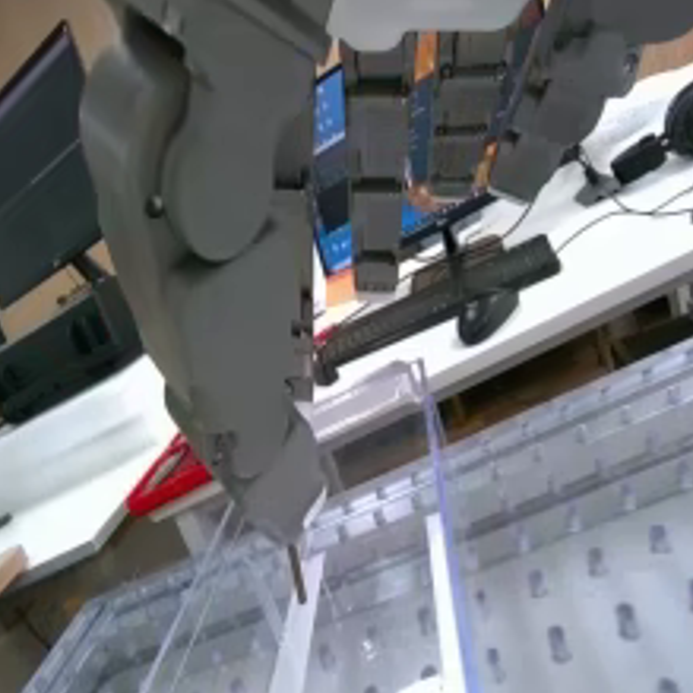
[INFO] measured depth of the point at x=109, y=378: 93.8 centimetres.
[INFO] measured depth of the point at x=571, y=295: 56.0 centimetres.
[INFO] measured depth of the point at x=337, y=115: 92.0 centimetres.
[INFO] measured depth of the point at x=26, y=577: 72.8 centimetres.
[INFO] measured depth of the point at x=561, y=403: 27.3 centimetres.
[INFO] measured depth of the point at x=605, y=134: 86.5 centimetres.
